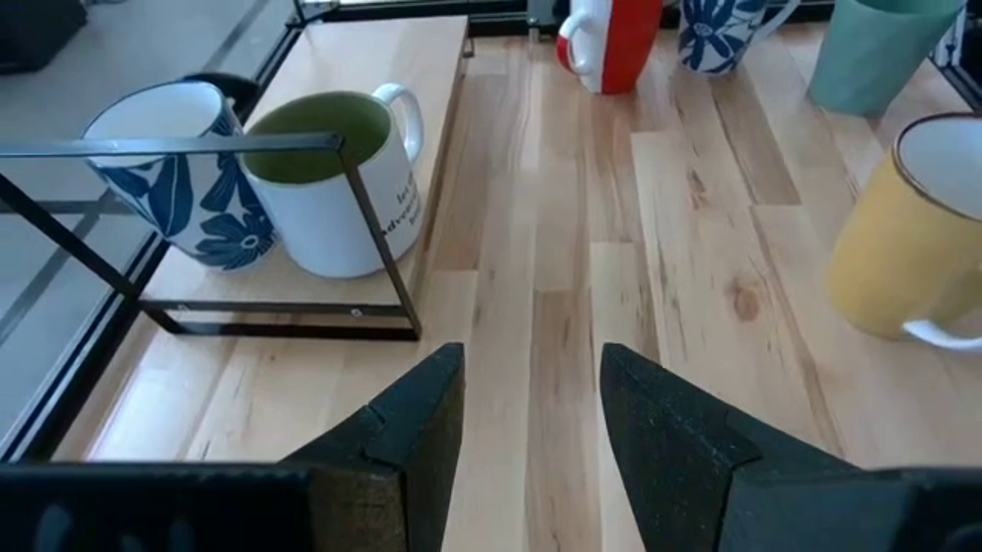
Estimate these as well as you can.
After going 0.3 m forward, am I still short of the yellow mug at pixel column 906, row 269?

no

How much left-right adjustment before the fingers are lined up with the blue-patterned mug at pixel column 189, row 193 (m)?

Something like 0.187 m left.

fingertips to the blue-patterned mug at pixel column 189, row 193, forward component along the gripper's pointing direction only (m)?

0.188 m more.

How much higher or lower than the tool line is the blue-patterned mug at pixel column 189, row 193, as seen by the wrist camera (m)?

Looks like 0.005 m up.

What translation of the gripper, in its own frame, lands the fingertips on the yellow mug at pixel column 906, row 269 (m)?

The gripper should go 0.226 m right, 0.035 m down and 0.173 m forward.

